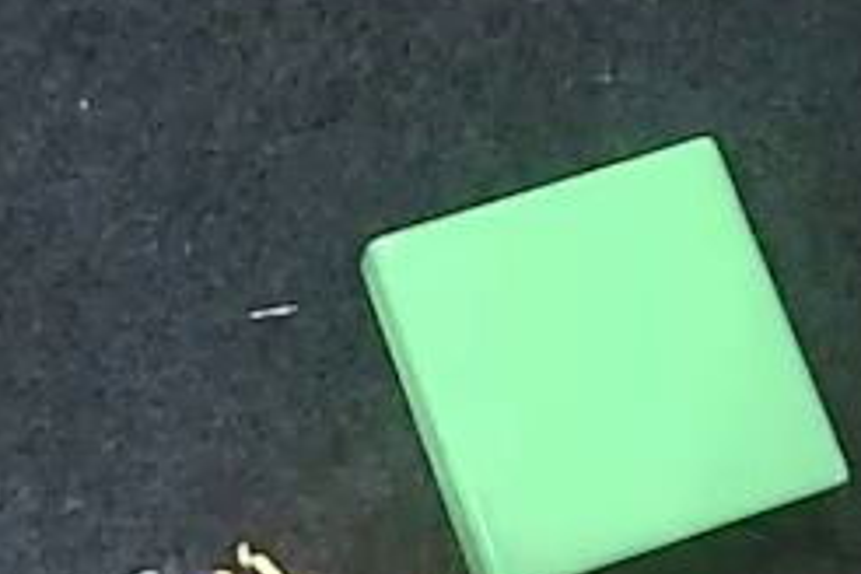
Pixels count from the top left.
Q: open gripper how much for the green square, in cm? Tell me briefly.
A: 3.5 cm, roughly.
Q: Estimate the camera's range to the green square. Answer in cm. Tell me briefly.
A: 14.5 cm or so.
